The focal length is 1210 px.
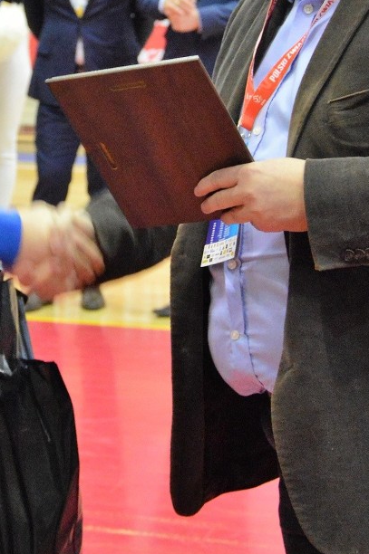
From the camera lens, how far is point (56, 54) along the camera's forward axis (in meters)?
6.67

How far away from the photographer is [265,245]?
1.96m

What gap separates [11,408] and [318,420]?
542mm

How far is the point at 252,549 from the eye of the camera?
371 cm

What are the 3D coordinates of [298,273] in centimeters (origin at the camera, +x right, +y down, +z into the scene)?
(17, -1, 182)

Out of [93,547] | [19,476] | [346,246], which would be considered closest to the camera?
[346,246]

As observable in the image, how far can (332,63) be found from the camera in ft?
5.82

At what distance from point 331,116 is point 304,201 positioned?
0.50 ft

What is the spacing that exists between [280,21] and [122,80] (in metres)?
0.59

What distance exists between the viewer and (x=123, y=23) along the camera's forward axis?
666cm

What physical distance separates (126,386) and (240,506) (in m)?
1.16

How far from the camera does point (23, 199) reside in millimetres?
8809

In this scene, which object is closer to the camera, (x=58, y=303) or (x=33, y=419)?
(x=33, y=419)

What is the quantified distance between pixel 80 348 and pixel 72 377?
42 cm

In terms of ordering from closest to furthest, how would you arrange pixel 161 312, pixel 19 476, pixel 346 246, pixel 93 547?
pixel 346 246
pixel 19 476
pixel 93 547
pixel 161 312

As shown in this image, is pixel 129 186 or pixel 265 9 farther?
pixel 265 9

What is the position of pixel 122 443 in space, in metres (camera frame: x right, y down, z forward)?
(-0.23, 0.61, 4.47)

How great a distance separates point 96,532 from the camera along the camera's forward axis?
3.77 m

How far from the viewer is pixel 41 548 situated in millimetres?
1993

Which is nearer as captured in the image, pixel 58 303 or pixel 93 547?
pixel 93 547

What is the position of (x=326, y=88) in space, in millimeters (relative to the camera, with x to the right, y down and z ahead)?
(209, -278, 1784)

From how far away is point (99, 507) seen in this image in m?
3.94

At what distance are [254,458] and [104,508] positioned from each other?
177 cm
